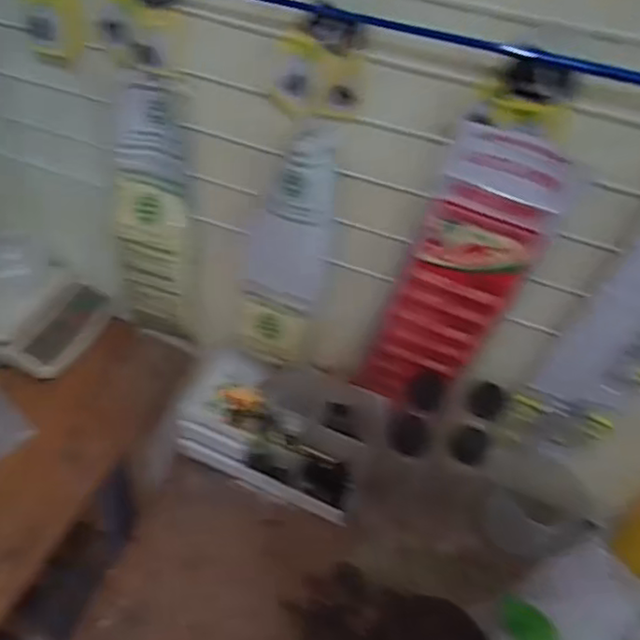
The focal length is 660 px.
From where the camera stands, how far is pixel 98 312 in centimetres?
87.3

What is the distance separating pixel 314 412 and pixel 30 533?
1.232 feet

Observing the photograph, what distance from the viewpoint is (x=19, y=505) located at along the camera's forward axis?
703 millimetres

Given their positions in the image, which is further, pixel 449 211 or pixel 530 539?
pixel 530 539

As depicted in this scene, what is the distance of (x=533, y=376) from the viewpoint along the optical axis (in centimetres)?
77.6

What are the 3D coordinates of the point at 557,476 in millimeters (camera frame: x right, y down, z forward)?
(283, 192, 857)

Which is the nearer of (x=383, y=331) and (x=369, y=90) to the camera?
(x=369, y=90)

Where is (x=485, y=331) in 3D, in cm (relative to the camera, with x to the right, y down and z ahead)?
(16.9, 1.2, 72.9)

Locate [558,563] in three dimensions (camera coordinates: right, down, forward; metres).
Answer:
(0.277, 0.290, 0.834)

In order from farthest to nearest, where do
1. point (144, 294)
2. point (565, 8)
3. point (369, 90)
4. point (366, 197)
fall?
point (144, 294), point (366, 197), point (369, 90), point (565, 8)

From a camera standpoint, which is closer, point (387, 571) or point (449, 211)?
point (449, 211)

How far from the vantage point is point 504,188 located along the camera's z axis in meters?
0.621

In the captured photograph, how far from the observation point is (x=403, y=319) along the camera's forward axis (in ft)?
2.458

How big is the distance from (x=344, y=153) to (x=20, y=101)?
0.395 m

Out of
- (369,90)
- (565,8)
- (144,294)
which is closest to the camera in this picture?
(565,8)

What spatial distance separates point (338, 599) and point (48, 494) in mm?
362

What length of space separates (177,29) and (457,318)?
0.401 m

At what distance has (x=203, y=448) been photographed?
33.48 inches

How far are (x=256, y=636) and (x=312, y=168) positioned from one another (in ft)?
1.654

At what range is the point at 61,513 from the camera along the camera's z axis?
704mm

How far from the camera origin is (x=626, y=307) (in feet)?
2.280

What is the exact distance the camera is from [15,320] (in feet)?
2.636
